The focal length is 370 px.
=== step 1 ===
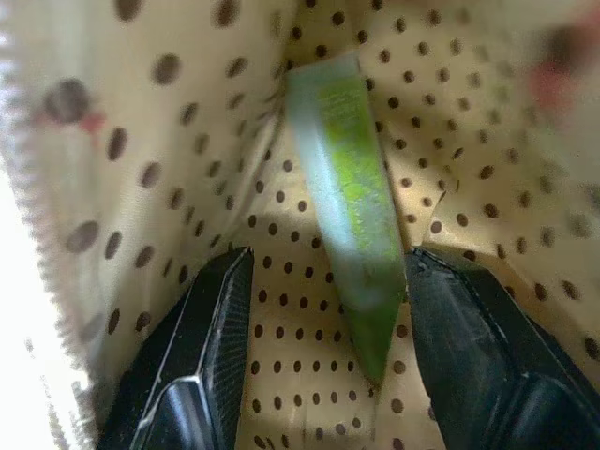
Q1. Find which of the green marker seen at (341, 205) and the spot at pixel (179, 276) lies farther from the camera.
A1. The green marker seen at (341, 205).

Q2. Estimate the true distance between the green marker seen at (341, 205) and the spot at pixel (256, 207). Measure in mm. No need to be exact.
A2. 25 mm.

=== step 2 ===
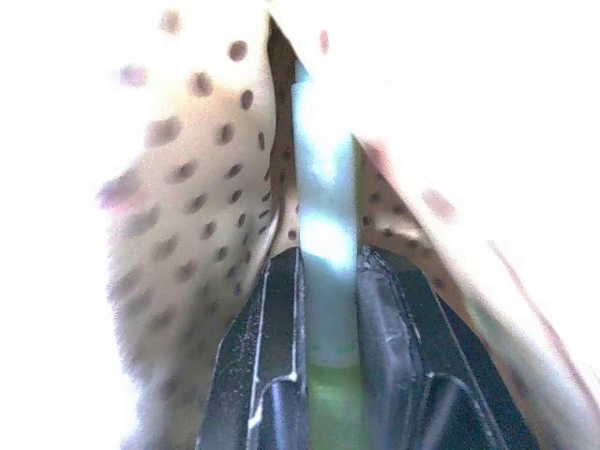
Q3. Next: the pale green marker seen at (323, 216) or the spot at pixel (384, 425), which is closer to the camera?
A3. The spot at pixel (384, 425).

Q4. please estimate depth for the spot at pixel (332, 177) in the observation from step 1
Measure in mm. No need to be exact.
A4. 104 mm.

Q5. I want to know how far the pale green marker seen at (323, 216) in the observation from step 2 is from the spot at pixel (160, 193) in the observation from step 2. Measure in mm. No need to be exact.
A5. 37 mm.

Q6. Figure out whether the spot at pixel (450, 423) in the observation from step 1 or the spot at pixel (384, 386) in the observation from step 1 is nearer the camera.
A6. The spot at pixel (450, 423) in the observation from step 1.

